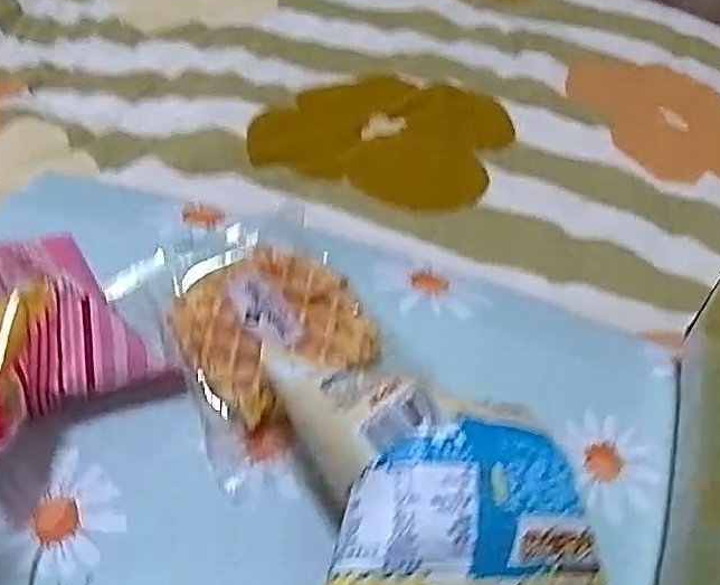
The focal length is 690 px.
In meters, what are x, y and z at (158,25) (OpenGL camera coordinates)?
(-0.263, 0.391, -0.900)

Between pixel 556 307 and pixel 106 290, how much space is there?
9.21 inches

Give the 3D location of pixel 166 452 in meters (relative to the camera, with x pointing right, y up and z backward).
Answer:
(-0.081, -0.067, -0.274)

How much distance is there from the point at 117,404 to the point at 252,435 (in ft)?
0.206

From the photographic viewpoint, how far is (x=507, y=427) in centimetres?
21.1

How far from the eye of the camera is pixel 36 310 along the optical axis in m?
0.244

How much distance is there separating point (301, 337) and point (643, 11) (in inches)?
39.50

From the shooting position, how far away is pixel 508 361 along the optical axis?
1.055ft

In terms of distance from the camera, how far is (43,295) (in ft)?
0.811

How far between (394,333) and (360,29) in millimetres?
703

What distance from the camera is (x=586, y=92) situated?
2.770ft

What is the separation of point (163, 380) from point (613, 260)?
48.9cm

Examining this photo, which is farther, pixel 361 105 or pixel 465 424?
pixel 361 105

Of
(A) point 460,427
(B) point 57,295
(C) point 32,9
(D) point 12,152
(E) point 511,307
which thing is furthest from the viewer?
(C) point 32,9

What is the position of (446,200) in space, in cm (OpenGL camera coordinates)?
(8.7, 9.2, -67.5)

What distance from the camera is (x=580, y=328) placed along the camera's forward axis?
349mm

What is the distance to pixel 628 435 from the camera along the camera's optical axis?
0.985 feet

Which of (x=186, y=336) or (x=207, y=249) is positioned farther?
(x=207, y=249)

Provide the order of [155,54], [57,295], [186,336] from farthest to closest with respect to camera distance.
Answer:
[155,54] > [186,336] > [57,295]

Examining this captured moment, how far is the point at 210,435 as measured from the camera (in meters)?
0.281

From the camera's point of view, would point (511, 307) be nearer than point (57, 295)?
No

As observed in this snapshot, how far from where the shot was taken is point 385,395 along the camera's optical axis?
0.721 ft

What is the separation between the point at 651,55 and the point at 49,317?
3.142 feet
